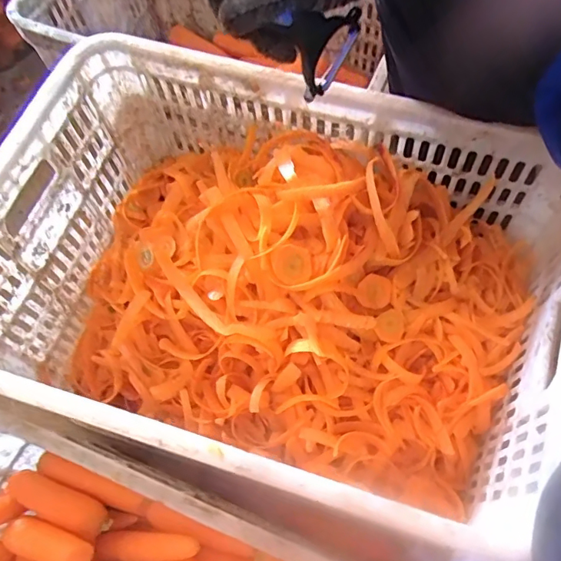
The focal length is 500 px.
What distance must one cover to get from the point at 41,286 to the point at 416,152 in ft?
1.590

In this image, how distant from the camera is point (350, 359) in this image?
57.0 cm

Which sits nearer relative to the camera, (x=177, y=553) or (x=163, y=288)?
(x=177, y=553)

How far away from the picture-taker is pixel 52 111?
59.0 cm

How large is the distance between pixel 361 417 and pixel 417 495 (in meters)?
0.120

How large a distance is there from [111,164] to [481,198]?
0.498 meters

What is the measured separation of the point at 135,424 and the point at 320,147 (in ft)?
1.255

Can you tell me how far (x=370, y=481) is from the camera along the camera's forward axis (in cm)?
57.0

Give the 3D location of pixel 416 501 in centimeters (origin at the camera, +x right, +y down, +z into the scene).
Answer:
(16.7, 27.2, 58.1)

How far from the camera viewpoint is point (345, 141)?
24.06 inches

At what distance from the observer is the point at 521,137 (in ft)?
1.681

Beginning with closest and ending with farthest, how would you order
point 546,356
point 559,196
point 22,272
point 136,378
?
1. point 546,356
2. point 559,196
3. point 22,272
4. point 136,378

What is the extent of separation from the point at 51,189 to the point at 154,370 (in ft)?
0.824

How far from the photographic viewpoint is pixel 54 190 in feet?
2.060

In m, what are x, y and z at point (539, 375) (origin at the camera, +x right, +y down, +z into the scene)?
(0.254, 0.094, 0.468)

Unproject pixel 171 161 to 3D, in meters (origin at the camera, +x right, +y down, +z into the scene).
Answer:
(-0.156, -0.169, 0.755)

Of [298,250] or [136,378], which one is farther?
[136,378]

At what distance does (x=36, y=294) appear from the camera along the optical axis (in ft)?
2.091

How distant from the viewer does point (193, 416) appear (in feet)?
2.022

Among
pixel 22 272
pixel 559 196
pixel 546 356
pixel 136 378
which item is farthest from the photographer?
pixel 136 378

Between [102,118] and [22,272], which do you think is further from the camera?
[102,118]

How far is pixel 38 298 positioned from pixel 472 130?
1.792ft

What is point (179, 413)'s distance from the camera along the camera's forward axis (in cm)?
64.1
